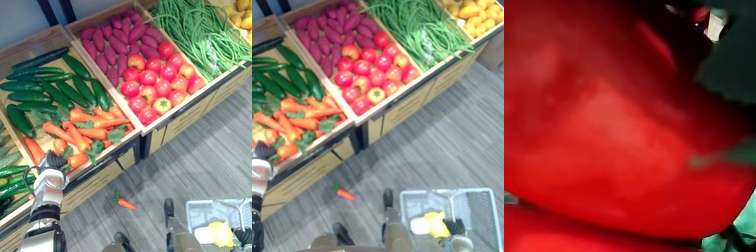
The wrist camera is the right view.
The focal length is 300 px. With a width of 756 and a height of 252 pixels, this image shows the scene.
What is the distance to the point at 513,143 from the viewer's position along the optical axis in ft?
0.270

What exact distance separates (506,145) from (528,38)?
2.7 cm

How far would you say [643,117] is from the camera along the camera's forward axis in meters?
0.079

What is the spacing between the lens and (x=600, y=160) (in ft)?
0.269

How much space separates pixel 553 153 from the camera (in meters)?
0.082

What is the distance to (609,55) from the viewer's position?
77 mm

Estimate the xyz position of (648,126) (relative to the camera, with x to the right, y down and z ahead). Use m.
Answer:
(0.005, 0.000, 0.079)

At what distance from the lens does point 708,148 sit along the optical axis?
82 mm

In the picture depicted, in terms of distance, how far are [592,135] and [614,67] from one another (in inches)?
0.70

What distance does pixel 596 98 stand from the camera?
7.8cm

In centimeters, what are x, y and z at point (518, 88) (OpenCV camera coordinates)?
(-2.6, -0.8, 7.8)

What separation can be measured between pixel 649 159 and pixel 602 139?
0.044 ft

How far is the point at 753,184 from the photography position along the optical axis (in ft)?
0.282

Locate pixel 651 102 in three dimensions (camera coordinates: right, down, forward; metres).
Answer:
(0.006, -0.006, 0.078)

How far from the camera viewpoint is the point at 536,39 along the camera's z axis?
76 millimetres

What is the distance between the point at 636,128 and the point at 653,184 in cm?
1.7
